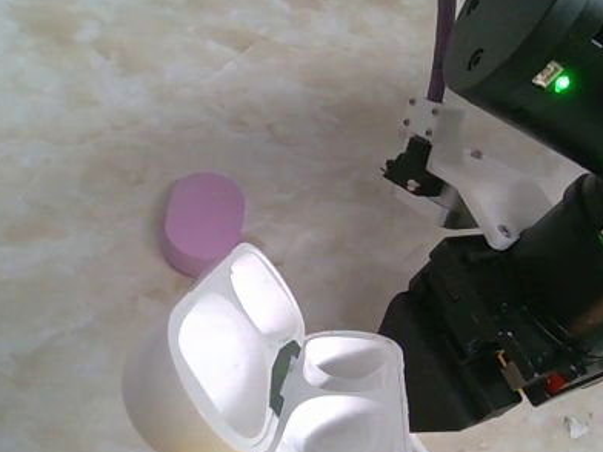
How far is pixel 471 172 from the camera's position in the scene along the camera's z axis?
0.831 feet

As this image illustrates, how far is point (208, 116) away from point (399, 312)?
0.722 feet

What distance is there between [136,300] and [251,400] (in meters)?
0.248

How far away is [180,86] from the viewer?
420 mm

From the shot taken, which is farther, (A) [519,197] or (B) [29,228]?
(B) [29,228]

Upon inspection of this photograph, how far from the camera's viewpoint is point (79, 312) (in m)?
0.303

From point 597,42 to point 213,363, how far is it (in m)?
0.118

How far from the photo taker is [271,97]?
0.437 metres

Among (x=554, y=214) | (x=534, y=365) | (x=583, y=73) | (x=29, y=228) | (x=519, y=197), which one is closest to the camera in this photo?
(x=583, y=73)

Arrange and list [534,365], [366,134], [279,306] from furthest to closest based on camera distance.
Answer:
[366,134], [534,365], [279,306]

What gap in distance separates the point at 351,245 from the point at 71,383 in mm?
178

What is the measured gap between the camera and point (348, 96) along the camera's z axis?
46.0 cm

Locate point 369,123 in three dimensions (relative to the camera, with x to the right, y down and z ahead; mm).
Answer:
(50, -74, 448)

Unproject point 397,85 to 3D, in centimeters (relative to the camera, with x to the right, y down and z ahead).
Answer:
(7.6, -11.0, 48.5)

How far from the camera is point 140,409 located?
7.3 cm

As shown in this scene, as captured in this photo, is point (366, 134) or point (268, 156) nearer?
point (268, 156)

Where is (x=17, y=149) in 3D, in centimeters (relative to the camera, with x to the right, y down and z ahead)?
(-16.1, -4.3, 35.4)

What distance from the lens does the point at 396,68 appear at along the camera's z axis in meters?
0.498

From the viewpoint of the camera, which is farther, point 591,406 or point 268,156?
point 268,156

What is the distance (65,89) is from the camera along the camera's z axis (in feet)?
1.283

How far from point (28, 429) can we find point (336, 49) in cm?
35.6

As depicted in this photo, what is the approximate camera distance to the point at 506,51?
0.488ft

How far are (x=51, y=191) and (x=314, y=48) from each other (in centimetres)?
23.7
